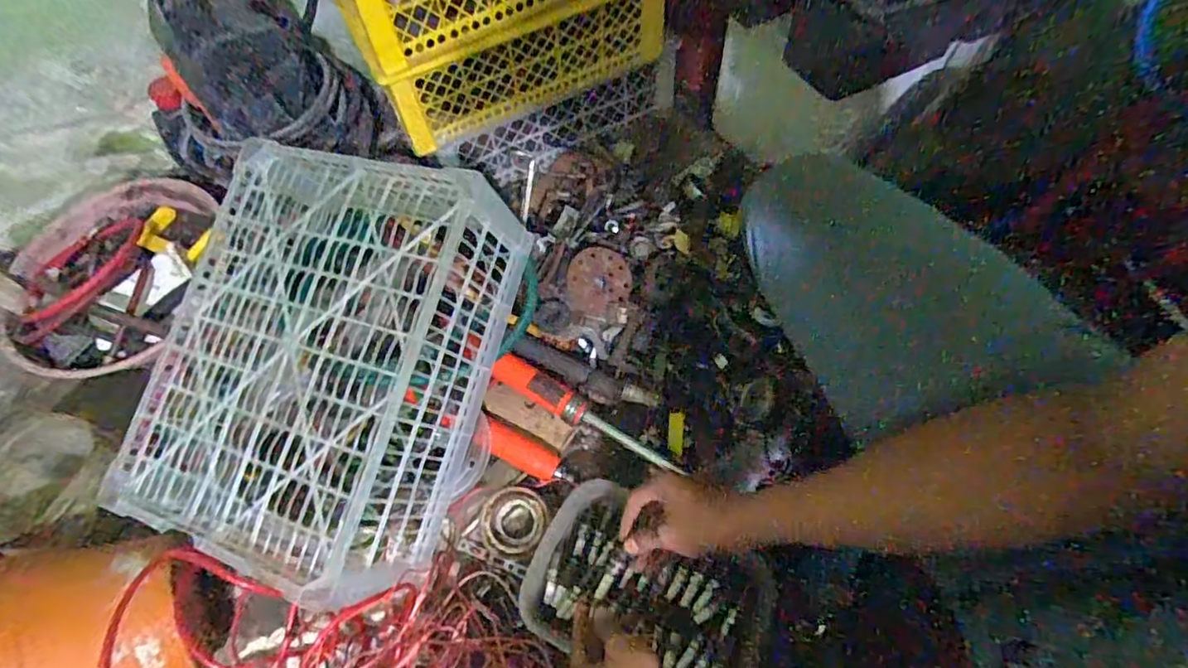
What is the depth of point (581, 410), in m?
0.71
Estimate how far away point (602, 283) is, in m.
0.77
